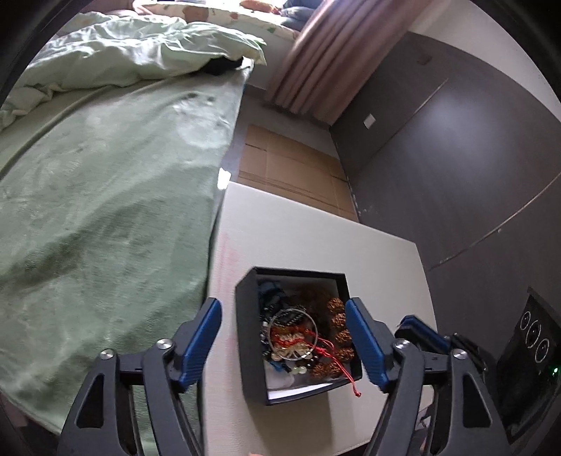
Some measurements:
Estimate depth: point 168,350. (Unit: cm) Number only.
6.9
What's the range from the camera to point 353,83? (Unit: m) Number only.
1.201
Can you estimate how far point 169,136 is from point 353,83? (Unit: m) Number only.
1.534
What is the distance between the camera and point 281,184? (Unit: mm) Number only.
1021
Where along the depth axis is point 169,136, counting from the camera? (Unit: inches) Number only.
11.1
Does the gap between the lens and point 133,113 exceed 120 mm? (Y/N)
Y
